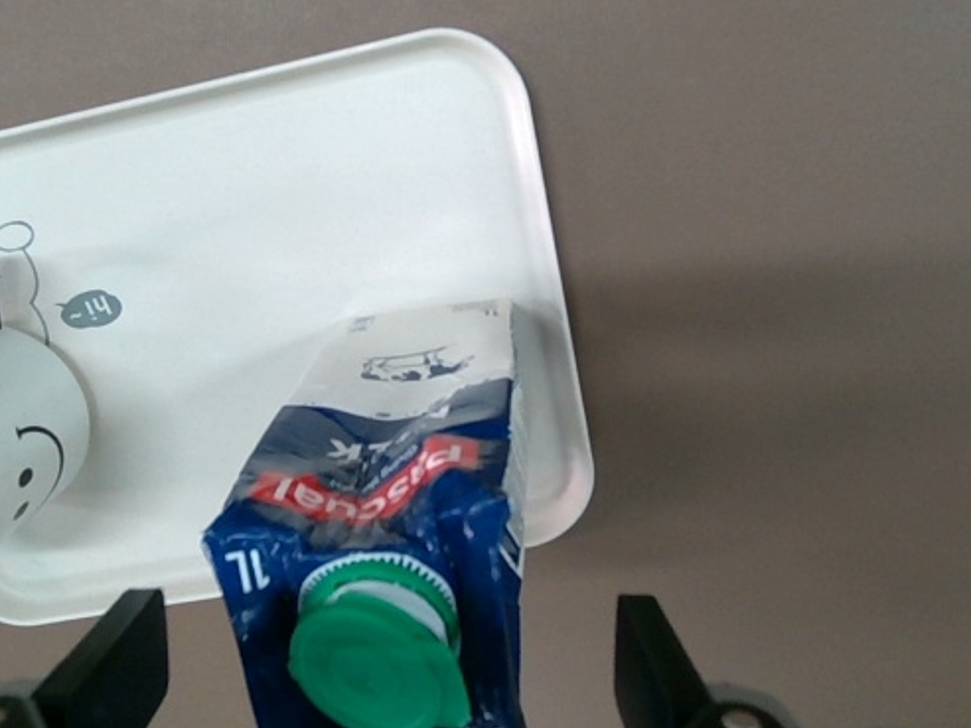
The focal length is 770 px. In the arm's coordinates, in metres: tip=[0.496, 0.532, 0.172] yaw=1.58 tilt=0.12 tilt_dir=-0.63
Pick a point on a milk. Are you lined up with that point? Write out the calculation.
Milk: pixel (385, 592)
Going straight down, the gripper lands at: (398, 614)
Offset right in the picture ≈ 0.001 m
Offset up in the picture ≈ 0.018 m
Picture right, in the arm's axes = (cos(yaw), sin(yaw)) = (cos(1.58), sin(1.58)) = (-0.009, 1.000)
Picture up, in the arm's axes = (-sin(yaw), cos(yaw)) = (-1.000, -0.009)
Move = offset right × picture right + offset up × picture up = 0.001 × (-0.009, 1.000) + 0.018 × (-1.000, -0.009) = (-0.018, 0.001) m
New position = tip + move = (0.496, 0.532) + (-0.018, 0.001) = (0.478, 0.533) m
Length of the move = √((-0.018)² + 0.001²) = 0.018 m
Lined up (within 0.02 m)? 0.018 < 0.02, so yes
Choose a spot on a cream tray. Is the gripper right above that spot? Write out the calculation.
Cream tray: pixel (308, 156)
Going straight down, the gripper lands at: (398, 614)
Offset right in the picture ≈ -0.056 m
Offset up in the picture ≈ 0.100 m
Picture right, in the arm's axes = (cos(yaw), sin(yaw)) = (cos(1.58), sin(1.58)) = (-0.009, 1.000)
Picture up, in the arm's axes = (-sin(yaw), cos(yaw)) = (-1.000, -0.009)
Move = offset right × picture right + offset up × picture up = -0.056 × (-0.009, 1.000) + 0.100 × (-1.000, -0.009) = (-0.099, -0.057) m
New position = tip + move = (0.496, 0.532) + (-0.099, -0.057) = (0.397, 0.475) m
Length of the move = √((-0.099)² + (-0.057)²) = 0.114 m
Lined up (within 0.02 m)? 0.114 ≥ 0.02, so no
